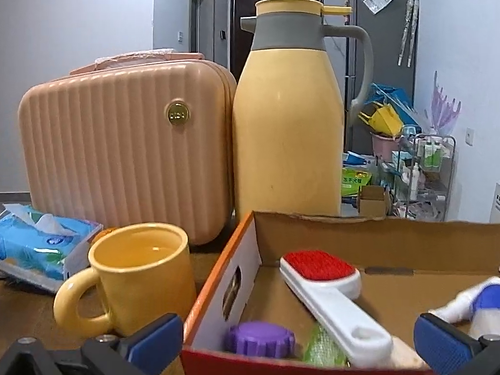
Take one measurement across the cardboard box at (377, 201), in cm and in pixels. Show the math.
True size ≈ 20.3 cm
Edge pixels: (357, 201), (390, 201)
Size in the image = 390 - 357 = 33 px
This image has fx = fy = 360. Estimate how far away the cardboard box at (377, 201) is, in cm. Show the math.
Distance = focal length · true size / size in the image = 360 · 20.3 / 33 = 221.5 cm
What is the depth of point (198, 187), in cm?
41.4
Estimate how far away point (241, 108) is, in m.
0.40
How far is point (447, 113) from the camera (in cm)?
198.9
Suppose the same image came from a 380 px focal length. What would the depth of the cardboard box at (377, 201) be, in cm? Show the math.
Distance = focal length · true size / size in the image = 380 · 20.3 / 33 = 233.8 cm
